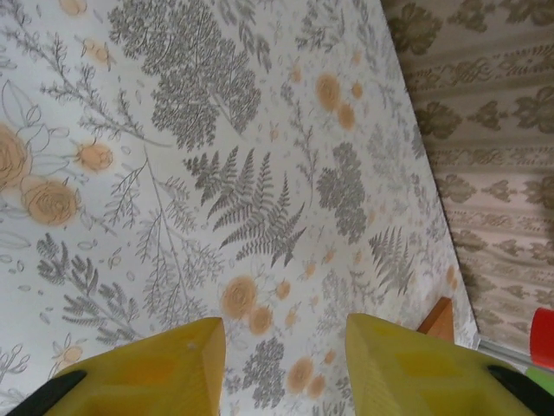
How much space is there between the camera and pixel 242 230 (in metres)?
0.315

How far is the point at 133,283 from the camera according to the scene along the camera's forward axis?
0.823 ft

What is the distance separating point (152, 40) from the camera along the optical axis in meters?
0.241

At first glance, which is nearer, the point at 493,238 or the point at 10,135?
the point at 10,135

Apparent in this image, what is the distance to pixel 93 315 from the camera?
0.769 feet

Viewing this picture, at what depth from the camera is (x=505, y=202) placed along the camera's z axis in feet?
1.806

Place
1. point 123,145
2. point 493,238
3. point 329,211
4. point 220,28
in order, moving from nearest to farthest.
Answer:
point 123,145
point 220,28
point 329,211
point 493,238

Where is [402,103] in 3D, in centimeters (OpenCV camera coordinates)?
(17.6, -15.1, 48.4)

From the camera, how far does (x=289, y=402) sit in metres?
0.386

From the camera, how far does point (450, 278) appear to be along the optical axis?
2.258 feet

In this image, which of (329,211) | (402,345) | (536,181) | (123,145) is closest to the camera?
(402,345)

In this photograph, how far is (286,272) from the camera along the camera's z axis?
360mm

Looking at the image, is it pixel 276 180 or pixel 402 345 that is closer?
pixel 402 345

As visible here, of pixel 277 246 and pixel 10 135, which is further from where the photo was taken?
pixel 277 246

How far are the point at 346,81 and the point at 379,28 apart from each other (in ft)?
0.332

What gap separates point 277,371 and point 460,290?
54.5cm

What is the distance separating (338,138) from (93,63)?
259 millimetres

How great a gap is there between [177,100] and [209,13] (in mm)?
78

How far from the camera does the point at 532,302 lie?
27.06 inches

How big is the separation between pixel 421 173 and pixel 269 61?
1.141 ft

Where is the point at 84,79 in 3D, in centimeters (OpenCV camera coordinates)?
(-12.6, -8.3, 21.5)

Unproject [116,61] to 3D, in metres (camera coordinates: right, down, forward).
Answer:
(-0.111, -0.099, 0.227)

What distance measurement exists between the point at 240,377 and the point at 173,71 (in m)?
0.284
